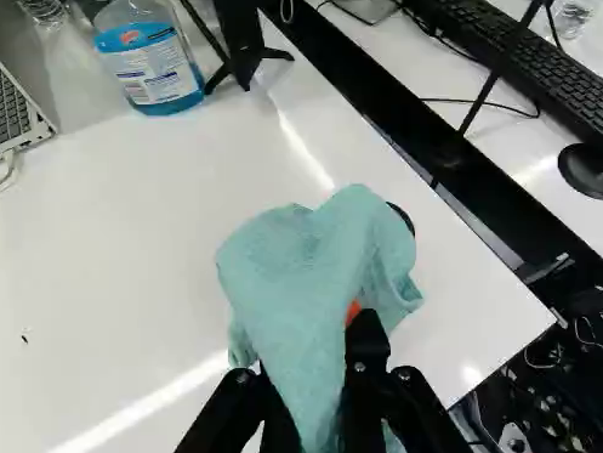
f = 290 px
Now find how far the mouse @ x=593, y=171 is from the black keyboard @ x=532, y=64. Use m. about 0.177m
Using depth, how far is point x=171, y=435 from the green towel @ x=319, y=259 (m)? about 0.246m
Depth to the mouse @ x=593, y=171, please. Use m. about 0.342m
camera to point x=359, y=145 longer than camera to the green towel @ x=319, y=259? Return a boolean. true
